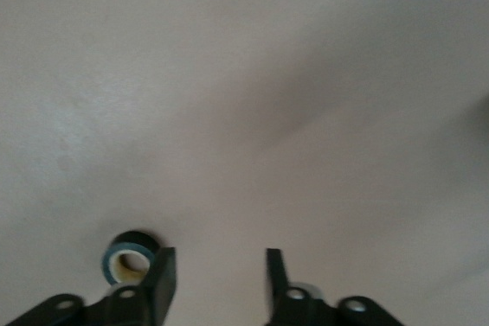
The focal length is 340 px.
How far is the fingertip position from the black tape roll at (130, 258)? 6.8 in
